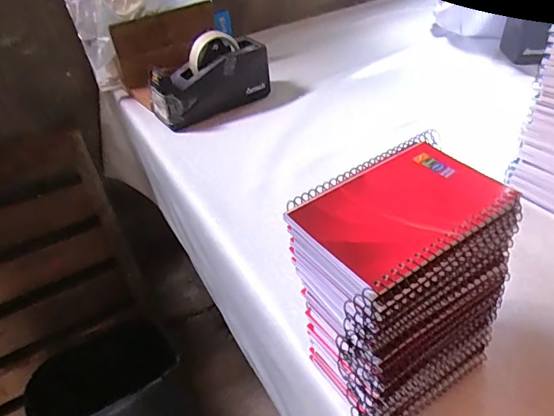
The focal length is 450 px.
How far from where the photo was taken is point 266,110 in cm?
76.6

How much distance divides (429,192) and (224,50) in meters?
0.557

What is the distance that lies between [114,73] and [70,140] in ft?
0.641

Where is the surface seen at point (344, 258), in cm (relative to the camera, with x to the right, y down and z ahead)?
(3.8, 2.8, 25.1)

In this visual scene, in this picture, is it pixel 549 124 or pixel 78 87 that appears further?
pixel 78 87

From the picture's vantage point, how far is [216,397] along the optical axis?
1.139m

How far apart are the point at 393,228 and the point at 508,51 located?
76.1cm

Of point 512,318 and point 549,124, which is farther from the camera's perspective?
point 549,124

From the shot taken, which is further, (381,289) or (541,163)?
(541,163)

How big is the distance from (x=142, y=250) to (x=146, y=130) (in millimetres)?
464

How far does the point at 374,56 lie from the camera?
3.011ft

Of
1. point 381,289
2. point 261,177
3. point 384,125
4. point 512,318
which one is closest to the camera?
point 381,289

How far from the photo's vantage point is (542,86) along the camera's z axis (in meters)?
0.468

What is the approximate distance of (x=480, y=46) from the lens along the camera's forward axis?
2.905 feet

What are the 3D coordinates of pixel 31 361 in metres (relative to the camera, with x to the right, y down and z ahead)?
(-0.571, 0.358, 1.038)

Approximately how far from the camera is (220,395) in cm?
113.9

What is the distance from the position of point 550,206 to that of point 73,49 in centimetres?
99.6

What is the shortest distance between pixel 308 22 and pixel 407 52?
24.7 centimetres

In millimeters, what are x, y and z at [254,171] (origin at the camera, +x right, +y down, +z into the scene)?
(-31, -51, 615)

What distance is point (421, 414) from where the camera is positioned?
1.161ft

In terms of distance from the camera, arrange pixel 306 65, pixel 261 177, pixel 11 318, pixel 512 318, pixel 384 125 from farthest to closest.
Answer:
1. pixel 11 318
2. pixel 306 65
3. pixel 384 125
4. pixel 261 177
5. pixel 512 318

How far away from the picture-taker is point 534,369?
0.380 metres

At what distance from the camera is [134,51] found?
820mm
